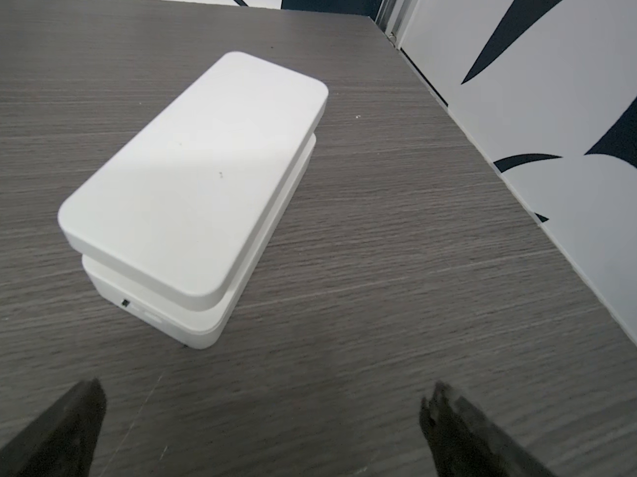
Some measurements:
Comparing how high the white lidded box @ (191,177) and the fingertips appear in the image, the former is higher.
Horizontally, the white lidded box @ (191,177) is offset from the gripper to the left.
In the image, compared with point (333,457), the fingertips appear higher.
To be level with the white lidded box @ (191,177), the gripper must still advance 0.068 m.
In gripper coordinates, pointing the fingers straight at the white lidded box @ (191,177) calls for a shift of 0.036 m left and 0.037 m up.
